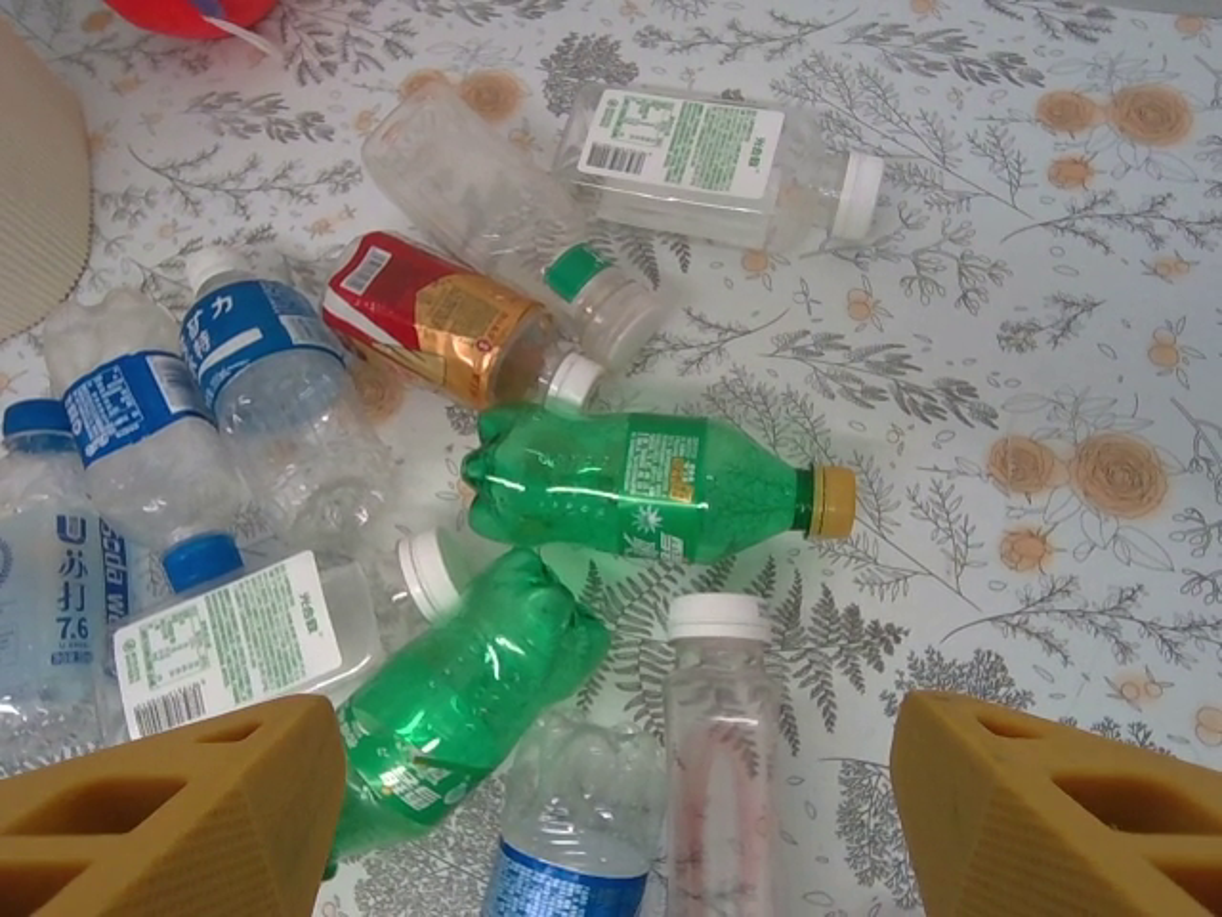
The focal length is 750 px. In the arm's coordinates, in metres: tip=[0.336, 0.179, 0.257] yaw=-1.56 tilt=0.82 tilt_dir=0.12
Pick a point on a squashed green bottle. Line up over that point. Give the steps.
Squashed green bottle: pixel (638, 486)
Where the gripper would land: (682, 734)
Offset right in the picture ≈ -0.013 m
Offset up in the picture ≈ 0.091 m
Picture right, in the arm's axes = (cos(yaw), sin(yaw)) = (cos(-1.56), sin(-1.56)) = (0.011, -1.000)
Picture up, in the arm's axes = (-sin(yaw), cos(yaw)) = (1.000, 0.011)
Move = offset right × picture right + offset up × picture up = -0.013 × (0.011, -1.000) + 0.091 × (1.000, 0.011) = (0.091, 0.014) m
Goal = tip + move = (0.336, 0.179) + (0.091, 0.014) = (0.427, 0.193) m
Distance to move = √(0.091² + 0.014²) = 0.092 m
Already lined up (within 0.02 m)? 0.092 ≥ 0.02, so no
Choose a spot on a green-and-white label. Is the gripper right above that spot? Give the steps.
Green-and-white label: pixel (715, 148)
Where the gripper would land: (682, 734)
Offset right in the picture ≈ 0.026 m
Offset up in the picture ≈ 0.266 m
Picture right, in the arm's axes = (cos(yaw), sin(yaw)) = (cos(-1.56), sin(-1.56)) = (0.011, -1.000)
Picture up, in the arm's axes = (-sin(yaw), cos(yaw)) = (1.000, 0.011)
Move = offset right × picture right + offset up × picture up = 0.026 × (0.011, -1.000) + 0.266 × (1.000, 0.011) = (0.266, -0.023) m
Goal = tip + move = (0.336, 0.179) + (0.266, -0.023) = (0.602, 0.156) m
Distance to move = √(0.266² + (-0.023)²) = 0.267 m
Lined up (within 0.02 m)? 0.267 ≥ 0.02, so no
